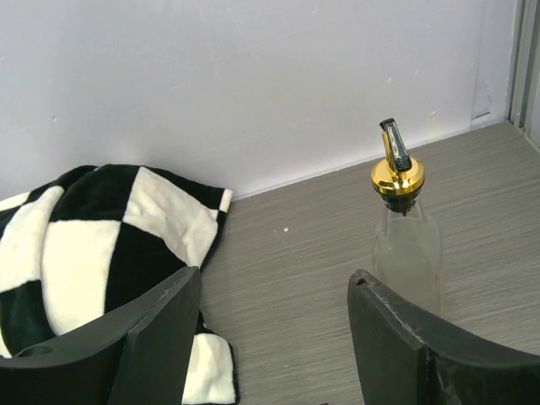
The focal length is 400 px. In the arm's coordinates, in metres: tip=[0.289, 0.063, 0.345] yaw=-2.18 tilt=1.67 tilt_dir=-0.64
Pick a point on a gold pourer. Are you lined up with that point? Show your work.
Gold pourer: at (397, 173)
Going straight down, the gripper lands: below the picture
Offset right in the picture: about 0.064 m
Offset up in the picture: about 0.119 m
Picture right, in the arm's axes = (cos(yaw), sin(yaw)) = (cos(-2.18), sin(-2.18)) = (-0.572, -0.820)
Picture up, in the arm's axes = (-sin(yaw), cos(yaw)) = (0.820, -0.572)
Move = offset right * picture right + offset up * picture up = 0.064 * (-0.572, -0.820) + 0.119 * (0.820, -0.572) = (0.061, -0.121) m
Target = tip + move = (0.289, 0.063) + (0.061, -0.121) = (0.350, -0.058) m
Distance to move = sqrt(0.061^2 + (-0.121)^2) = 0.136 m
Lined up (within 0.02 m)? 0.136 >= 0.02, so no
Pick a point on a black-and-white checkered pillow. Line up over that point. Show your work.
Black-and-white checkered pillow: at (10, 271)
Going straight down, the gripper lands: below the picture
Offset right in the picture: about -0.367 m
Offset up in the picture: about 0.206 m
Picture right, in the arm's axes = (cos(yaw), sin(yaw)) = (cos(-2.18), sin(-2.18)) = (-0.572, -0.820)
Picture up, in the arm's axes = (-sin(yaw), cos(yaw)) = (0.820, -0.572)
Move = offset right * picture right + offset up * picture up = -0.367 * (-0.572, -0.820) + 0.206 * (0.820, -0.572) = (0.379, 0.183) m
Target = tip + move = (0.289, 0.063) + (0.379, 0.183) = (0.668, 0.246) m
Distance to move = sqrt(0.379^2 + 0.183^2) = 0.421 m
Lined up to begin with (within 0.02 m)? 0.421 >= 0.02, so no
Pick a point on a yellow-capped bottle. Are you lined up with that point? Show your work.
Yellow-capped bottle: at (408, 242)
Going straight down, the gripper lands: below the picture
Offset right in the picture: about 0.064 m
Offset up in the picture: about 0.114 m
Picture right, in the arm's axes = (cos(yaw), sin(yaw)) = (cos(-2.18), sin(-2.18)) = (-0.572, -0.820)
Picture up, in the arm's axes = (-sin(yaw), cos(yaw)) = (0.820, -0.572)
Move = offset right * picture right + offset up * picture up = 0.064 * (-0.572, -0.820) + 0.114 * (0.820, -0.572) = (0.057, -0.118) m
Target = tip + move = (0.289, 0.063) + (0.057, -0.118) = (0.346, -0.055) m
Distance to move = sqrt(0.057^2 + (-0.118)^2) = 0.131 m
Lined up (within 0.02 m)? 0.131 >= 0.02, so no
